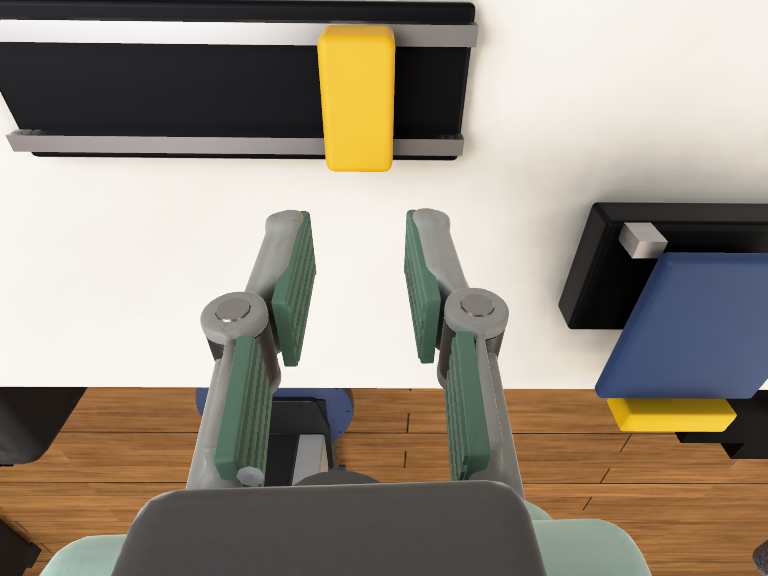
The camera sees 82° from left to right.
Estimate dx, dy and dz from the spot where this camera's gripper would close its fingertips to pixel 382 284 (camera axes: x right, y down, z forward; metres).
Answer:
(0.007, 0.004, 0.155)

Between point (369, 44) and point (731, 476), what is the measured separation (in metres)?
2.53

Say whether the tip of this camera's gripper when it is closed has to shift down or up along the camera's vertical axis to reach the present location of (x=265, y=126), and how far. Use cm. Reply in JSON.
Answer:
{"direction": "up", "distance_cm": 7.3}

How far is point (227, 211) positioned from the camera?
256mm

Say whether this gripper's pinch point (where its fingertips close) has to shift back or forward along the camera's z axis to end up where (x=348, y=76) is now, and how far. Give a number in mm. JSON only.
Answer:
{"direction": "forward", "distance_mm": 38}

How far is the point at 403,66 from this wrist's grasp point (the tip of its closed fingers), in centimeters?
11.6

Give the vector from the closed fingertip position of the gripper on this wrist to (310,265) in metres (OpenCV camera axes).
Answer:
(-0.015, -0.001, 0.003)

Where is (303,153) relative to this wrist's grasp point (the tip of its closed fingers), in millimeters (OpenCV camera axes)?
(-32, -60, 82)

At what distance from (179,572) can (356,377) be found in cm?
32.3

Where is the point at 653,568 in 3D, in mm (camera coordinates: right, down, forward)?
(1596, 1661, 2623)

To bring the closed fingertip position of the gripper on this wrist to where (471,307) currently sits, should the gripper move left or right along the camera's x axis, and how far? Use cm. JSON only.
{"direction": "right", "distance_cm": 2.8}

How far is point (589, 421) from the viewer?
1.69 m

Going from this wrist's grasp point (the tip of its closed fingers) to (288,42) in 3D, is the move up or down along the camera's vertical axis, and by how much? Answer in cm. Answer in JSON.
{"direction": "up", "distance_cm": 9.8}

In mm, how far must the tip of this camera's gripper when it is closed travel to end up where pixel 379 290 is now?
158

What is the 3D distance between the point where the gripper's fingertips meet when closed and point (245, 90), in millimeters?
125

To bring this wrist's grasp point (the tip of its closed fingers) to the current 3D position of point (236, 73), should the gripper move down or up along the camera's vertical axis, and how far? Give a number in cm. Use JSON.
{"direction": "up", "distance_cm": 9.2}

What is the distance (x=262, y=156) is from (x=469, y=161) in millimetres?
109

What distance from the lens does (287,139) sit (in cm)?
21.4

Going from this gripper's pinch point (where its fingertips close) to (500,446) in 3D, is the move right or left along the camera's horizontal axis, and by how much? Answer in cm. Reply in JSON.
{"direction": "right", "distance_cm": 2.8}

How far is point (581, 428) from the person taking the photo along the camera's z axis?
1714 mm
